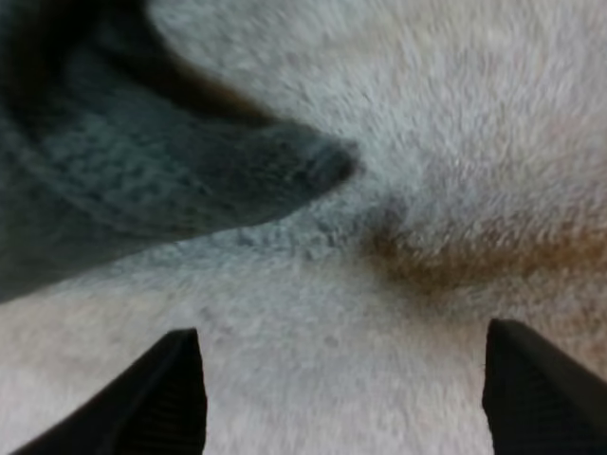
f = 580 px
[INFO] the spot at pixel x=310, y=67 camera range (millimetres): 186
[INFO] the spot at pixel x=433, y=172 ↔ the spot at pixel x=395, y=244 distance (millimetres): 25
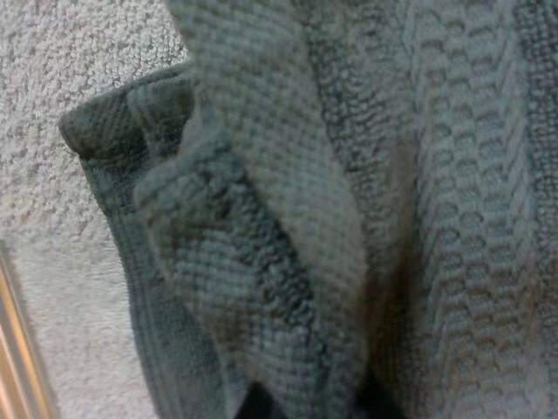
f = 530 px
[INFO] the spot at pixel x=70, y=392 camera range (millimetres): 205
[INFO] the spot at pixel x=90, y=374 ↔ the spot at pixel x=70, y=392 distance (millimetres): 12
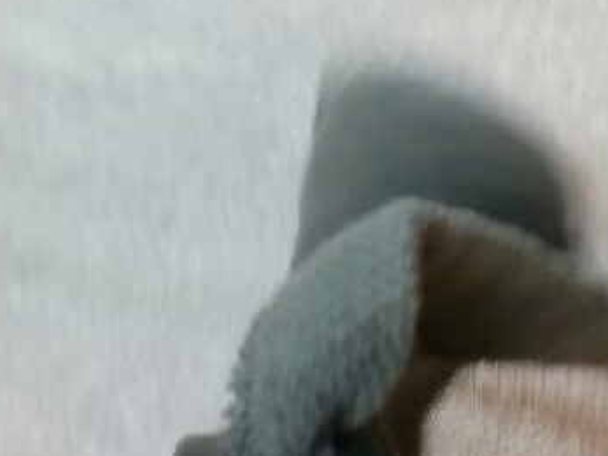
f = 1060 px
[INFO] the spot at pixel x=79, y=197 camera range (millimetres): 398
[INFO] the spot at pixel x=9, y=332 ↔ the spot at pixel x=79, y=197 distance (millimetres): 57
